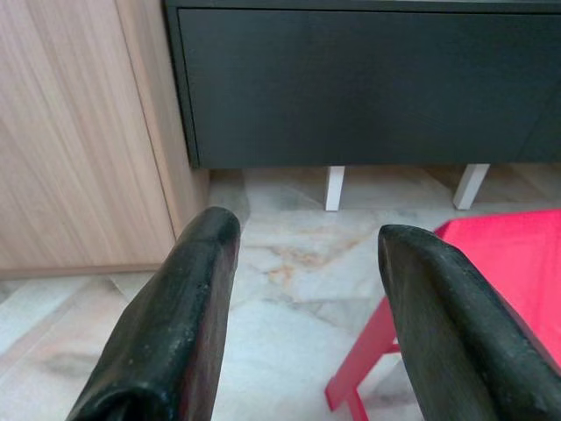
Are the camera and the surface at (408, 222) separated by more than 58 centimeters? Yep.
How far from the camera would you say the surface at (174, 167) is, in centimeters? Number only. 66.0
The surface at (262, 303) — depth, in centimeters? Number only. 80.0
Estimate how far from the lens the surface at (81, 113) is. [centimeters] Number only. 53.1
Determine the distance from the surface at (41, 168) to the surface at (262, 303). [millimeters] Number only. 497
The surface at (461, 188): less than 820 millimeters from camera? Nope.
